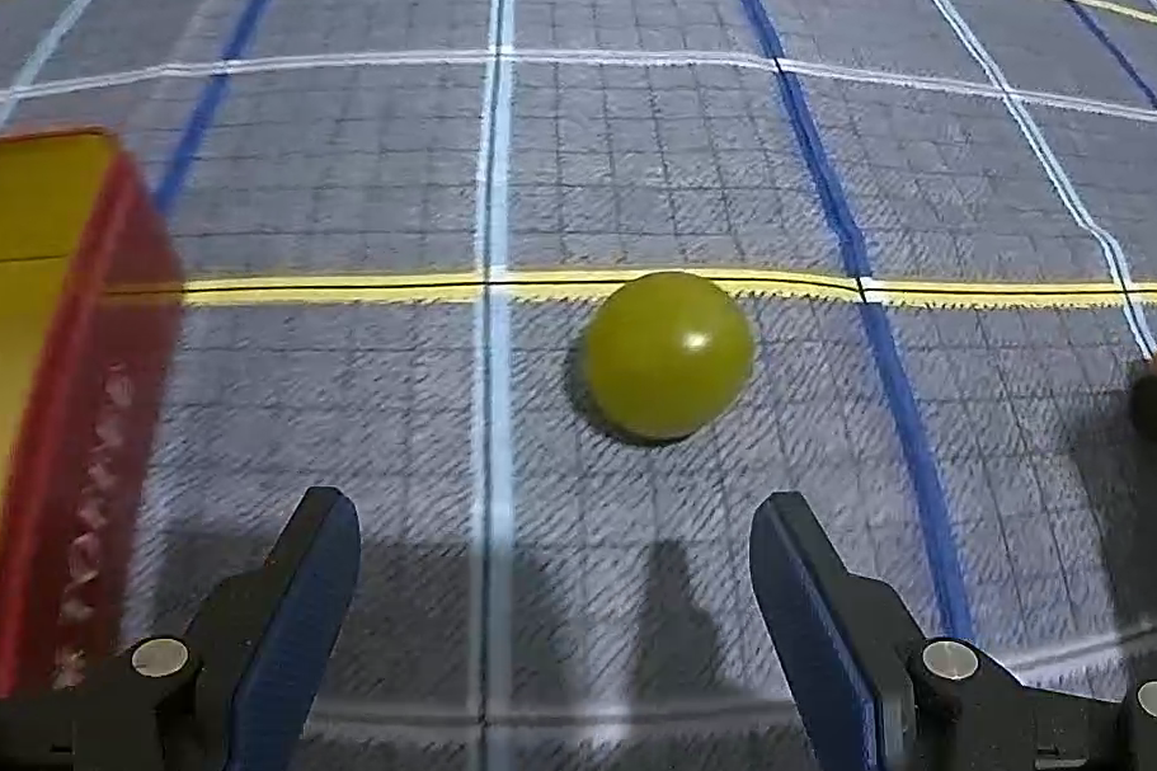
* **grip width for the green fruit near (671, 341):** 37 millimeters
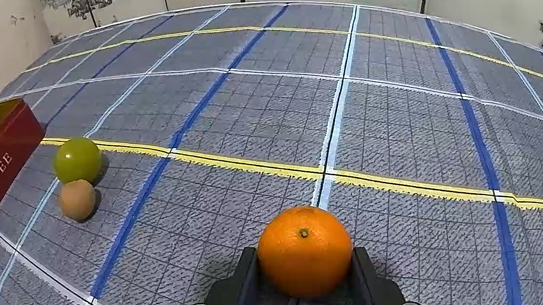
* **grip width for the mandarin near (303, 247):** 37 millimeters
